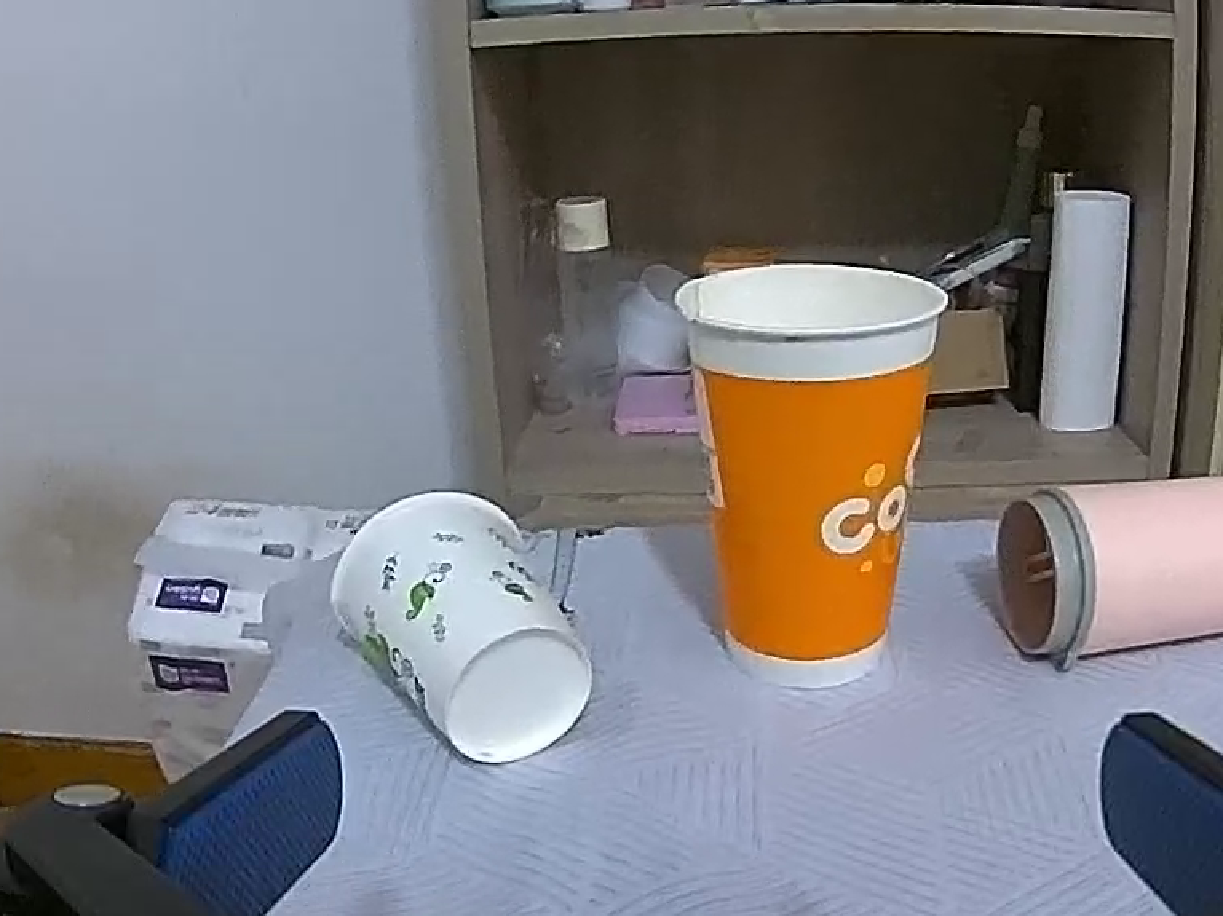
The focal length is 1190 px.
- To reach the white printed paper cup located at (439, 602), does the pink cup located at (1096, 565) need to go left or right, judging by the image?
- Left.
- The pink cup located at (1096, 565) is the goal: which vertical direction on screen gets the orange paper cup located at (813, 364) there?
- Down.
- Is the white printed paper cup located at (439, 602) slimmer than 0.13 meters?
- Yes.
